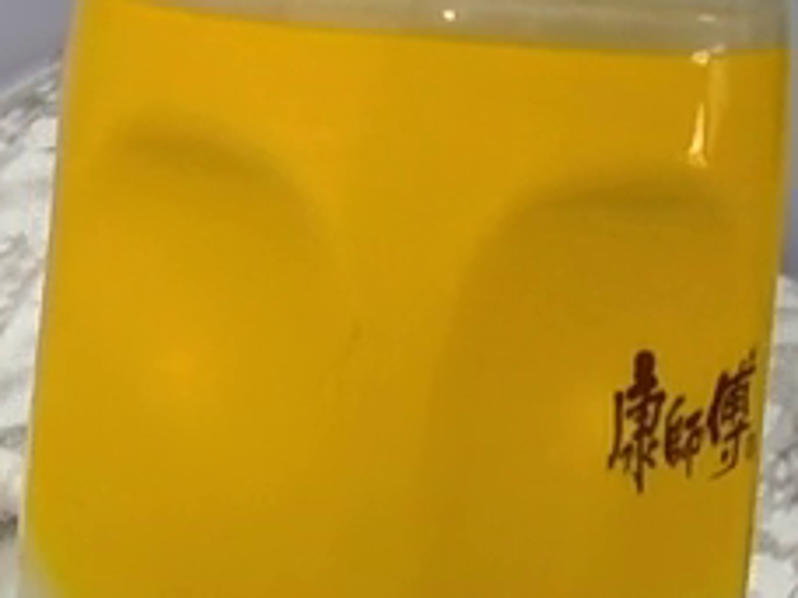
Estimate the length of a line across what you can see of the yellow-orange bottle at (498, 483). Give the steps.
Actual size ≈ 4.8 cm
Edge pixels: (31, 439), (753, 508)
Apparent size = √((753 − 31)² + (508 − 439)²) = 725 px
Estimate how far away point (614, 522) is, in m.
0.083
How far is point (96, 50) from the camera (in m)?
0.084
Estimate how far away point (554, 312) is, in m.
0.078
